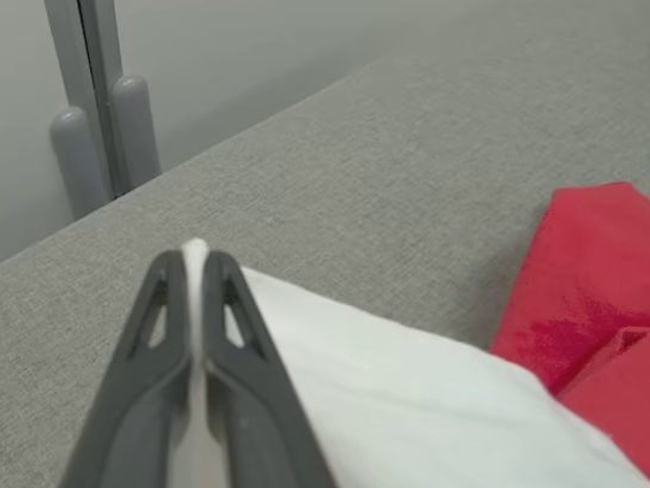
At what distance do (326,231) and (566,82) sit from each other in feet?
0.622

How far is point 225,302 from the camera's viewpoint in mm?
93

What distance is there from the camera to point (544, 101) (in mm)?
356

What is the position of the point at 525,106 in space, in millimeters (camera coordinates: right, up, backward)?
(110, 77, -352)

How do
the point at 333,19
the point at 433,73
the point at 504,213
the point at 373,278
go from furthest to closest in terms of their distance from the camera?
the point at 333,19 → the point at 433,73 → the point at 504,213 → the point at 373,278

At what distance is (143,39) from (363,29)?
354mm

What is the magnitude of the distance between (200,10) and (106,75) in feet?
0.382

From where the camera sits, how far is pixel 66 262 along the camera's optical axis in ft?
0.836

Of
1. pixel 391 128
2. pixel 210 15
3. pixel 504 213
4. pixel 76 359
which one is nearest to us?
pixel 76 359

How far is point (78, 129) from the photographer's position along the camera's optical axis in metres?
0.532

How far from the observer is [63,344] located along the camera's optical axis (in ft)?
0.744

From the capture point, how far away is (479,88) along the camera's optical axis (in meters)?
0.362

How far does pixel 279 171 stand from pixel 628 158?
0.578ft

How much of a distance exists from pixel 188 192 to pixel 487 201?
0.466 feet

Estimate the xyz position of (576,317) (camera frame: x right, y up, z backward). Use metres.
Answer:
(0.077, -0.023, -0.207)

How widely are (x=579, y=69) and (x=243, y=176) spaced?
0.726 ft

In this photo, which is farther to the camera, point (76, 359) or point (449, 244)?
point (449, 244)

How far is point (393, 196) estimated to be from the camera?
294 mm

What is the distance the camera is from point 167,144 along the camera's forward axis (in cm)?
65.8

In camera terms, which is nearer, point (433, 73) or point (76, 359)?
point (76, 359)

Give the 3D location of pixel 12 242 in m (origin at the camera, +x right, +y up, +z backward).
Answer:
(-0.311, -0.002, -0.556)

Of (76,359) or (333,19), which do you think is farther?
(333,19)

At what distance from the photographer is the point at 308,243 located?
27.1 cm
